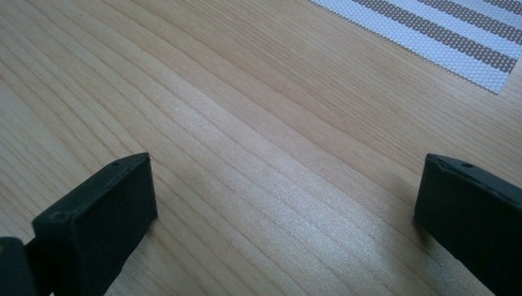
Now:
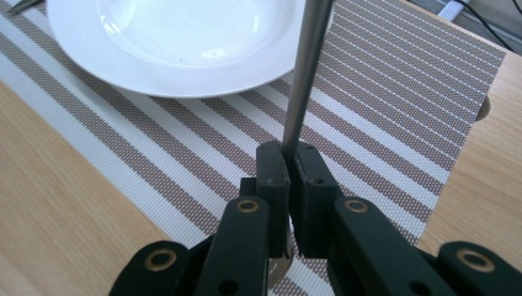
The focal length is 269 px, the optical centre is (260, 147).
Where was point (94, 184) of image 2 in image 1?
out of view
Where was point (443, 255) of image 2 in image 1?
on the gripper
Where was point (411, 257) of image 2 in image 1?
on the gripper
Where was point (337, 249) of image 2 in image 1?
on the gripper
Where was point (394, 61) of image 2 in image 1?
out of view
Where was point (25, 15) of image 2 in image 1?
out of view
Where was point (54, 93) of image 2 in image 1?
out of view
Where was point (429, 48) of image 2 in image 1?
out of view
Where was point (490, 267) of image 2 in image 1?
on the gripper
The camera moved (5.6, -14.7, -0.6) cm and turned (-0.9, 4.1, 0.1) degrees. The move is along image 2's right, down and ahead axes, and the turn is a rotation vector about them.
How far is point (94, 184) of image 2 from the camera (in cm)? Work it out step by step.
In image 1: out of view, so can't triangulate
Depth ≈ 16.8 cm
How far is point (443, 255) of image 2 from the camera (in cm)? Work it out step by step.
In image 1: it moves with the camera, so can't triangulate
Depth ≈ 5.6 cm
